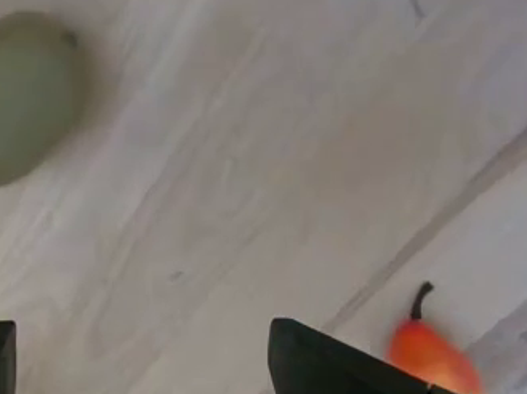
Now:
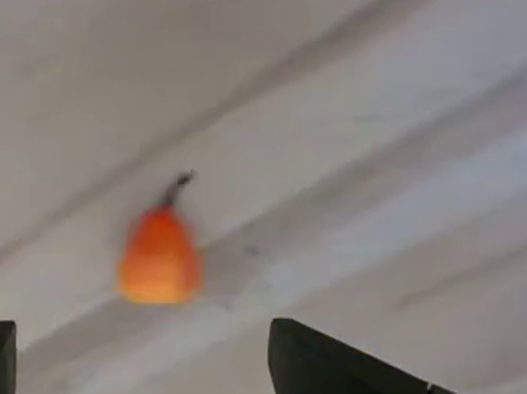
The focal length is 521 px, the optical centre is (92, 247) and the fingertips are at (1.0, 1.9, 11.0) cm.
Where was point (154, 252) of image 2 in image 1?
[420, 365]
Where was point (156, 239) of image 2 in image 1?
[417, 351]
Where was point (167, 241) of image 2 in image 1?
[431, 349]
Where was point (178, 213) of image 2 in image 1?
[431, 321]
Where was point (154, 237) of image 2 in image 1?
[415, 350]
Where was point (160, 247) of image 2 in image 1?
[426, 359]
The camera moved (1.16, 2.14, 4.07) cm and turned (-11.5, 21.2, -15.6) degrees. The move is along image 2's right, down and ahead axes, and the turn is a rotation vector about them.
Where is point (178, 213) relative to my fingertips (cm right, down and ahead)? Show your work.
In image 1: (431, 321)
Lens distortion: small
With the camera's turn undone = (431, 321) rotated by (11.5, -21.2, 15.6) degrees = (186, 264)
Parallax in y = 264 − 213 = 51 px
Pixels from centre = 264 − 247 = 17 px
Depth = (focal length × move down − pixels from centre × move ahead) / parallax = (521 × 2.14 − 17 × 4.07) / 51 = (1114.94 − 69.19) / 51 = 1045.75 / 51 = 20.5 cm
Right of the camera = (x − centre x) × depth / focal length = (178 − 92) × 20.5 / 521 = 3.4 cm
Down from the camera = (y − centre y) × depth / focal length = (213 − 247) × 20.5 / 521 = -1.3 cm
Offset = (right, down, depth) − fingertips = (3.4, -1.3, 20.5) − (1.0, 1.9, 11.0) = (2.4, -3.2, 9.5) cm
Is that point where the fingertips would close? no
